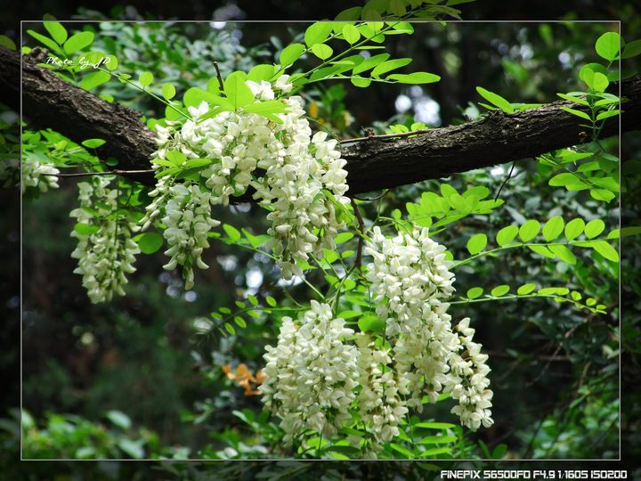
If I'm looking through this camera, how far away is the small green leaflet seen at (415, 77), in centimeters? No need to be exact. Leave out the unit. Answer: 97
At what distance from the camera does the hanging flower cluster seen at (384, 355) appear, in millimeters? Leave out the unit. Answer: 945
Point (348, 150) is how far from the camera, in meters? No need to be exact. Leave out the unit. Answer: 0.99
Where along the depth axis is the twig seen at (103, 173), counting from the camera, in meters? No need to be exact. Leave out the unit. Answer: 0.98
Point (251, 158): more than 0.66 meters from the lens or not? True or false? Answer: True.
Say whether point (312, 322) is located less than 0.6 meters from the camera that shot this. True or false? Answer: False.
